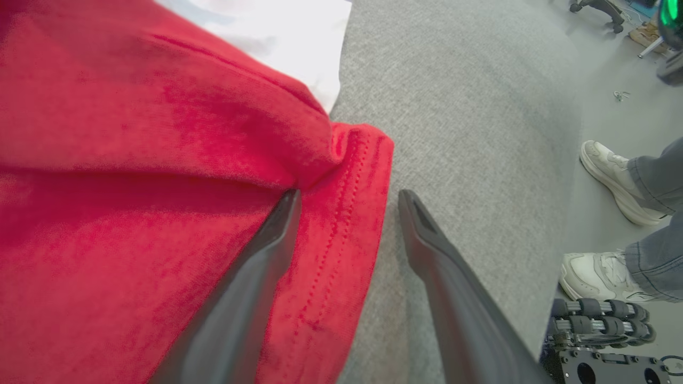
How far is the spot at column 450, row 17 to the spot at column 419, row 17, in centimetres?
2.5 cm

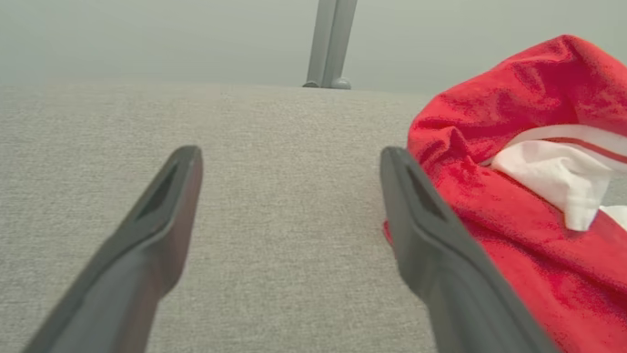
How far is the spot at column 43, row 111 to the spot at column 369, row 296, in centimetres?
27.8 cm

